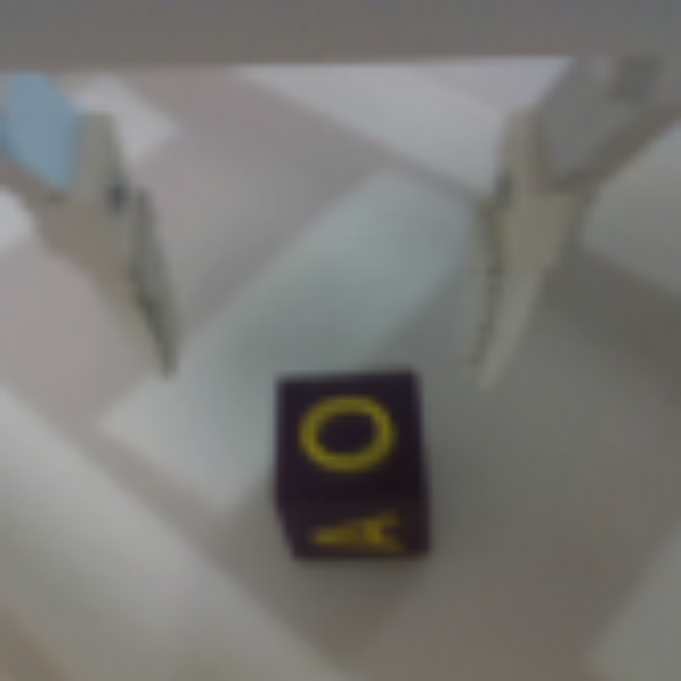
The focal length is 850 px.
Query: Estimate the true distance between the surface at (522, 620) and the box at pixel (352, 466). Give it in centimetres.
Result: Approx. 5 centimetres
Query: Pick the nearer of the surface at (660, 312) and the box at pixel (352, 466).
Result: The box at pixel (352, 466)
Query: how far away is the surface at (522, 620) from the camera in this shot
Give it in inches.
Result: Approx. 7 inches
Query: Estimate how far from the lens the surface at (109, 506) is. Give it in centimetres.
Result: Approx. 21 centimetres
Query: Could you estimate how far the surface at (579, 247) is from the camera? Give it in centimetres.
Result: Approx. 25 centimetres
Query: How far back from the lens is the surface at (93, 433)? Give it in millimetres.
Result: Approx. 221 millimetres
